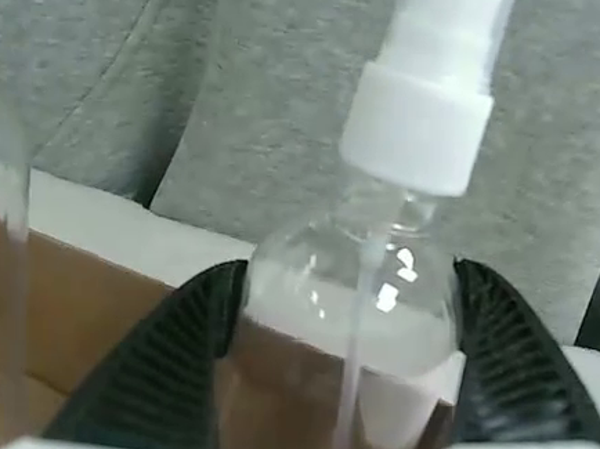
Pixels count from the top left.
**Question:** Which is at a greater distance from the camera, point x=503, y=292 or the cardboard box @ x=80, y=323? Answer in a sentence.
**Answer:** From the camera's viewpoint, the farther of point x=503, y=292 and the cardboard box @ x=80, y=323 is the cardboard box @ x=80, y=323.

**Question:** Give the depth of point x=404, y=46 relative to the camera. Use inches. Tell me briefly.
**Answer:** The range from the camera to point x=404, y=46 is 3.9 in.

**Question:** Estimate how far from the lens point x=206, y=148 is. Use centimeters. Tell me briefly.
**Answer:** The distance between the lens and point x=206, y=148 is 29.8 cm.

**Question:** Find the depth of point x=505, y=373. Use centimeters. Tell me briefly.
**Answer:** Point x=505, y=373 lies at roughly 9.5 cm from the camera.

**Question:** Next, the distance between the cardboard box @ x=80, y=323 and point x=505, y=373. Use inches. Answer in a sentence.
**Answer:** The distance separating the cardboard box @ x=80, y=323 and point x=505, y=373 is roughly 5.5 in.

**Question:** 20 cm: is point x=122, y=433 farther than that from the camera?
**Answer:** No.

